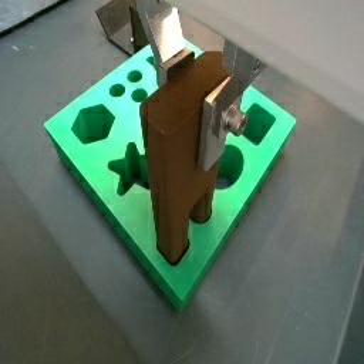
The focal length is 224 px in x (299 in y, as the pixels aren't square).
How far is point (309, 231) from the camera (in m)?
0.278
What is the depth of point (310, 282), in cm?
25.1
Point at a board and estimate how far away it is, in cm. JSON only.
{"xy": [86, 150], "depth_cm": 25.5}
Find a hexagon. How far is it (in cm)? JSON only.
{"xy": [93, 125], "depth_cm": 30.3}
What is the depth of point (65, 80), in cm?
37.9
